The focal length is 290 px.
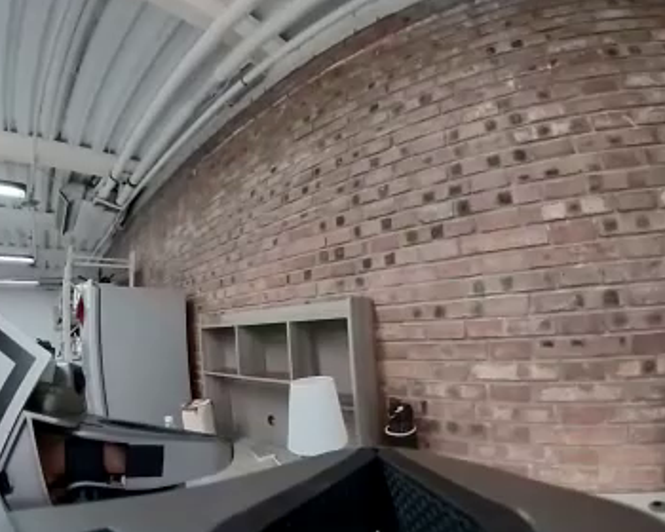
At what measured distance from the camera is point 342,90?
1124mm

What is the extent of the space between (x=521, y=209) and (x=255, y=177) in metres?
1.175

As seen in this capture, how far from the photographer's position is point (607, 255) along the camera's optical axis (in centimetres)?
50.4

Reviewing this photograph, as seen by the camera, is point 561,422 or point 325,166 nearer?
point 561,422

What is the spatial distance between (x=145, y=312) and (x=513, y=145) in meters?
1.756

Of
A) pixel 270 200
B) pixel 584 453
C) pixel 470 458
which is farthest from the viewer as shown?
pixel 270 200

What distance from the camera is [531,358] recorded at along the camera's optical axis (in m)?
0.584

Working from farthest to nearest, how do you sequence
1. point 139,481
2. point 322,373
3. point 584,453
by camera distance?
point 322,373 > point 584,453 > point 139,481

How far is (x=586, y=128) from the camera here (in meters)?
0.560

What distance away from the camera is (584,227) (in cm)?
54.6

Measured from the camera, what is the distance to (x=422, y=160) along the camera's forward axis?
855mm

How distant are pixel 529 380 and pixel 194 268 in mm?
1778

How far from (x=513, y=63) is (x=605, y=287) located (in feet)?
2.319

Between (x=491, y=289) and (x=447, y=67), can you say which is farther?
(x=447, y=67)

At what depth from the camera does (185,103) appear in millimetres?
1494

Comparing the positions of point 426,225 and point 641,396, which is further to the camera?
point 426,225

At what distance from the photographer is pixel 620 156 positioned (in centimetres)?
50.0

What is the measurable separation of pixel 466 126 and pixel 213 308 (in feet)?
4.695

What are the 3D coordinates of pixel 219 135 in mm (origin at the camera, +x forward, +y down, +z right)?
(1758, -820, -714)

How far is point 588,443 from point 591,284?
399mm

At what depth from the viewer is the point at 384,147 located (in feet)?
3.123

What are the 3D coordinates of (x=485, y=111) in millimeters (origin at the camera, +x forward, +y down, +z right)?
(744, -472, 429)

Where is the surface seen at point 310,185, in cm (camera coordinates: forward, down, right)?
(115.2, -31.9, -8.9)
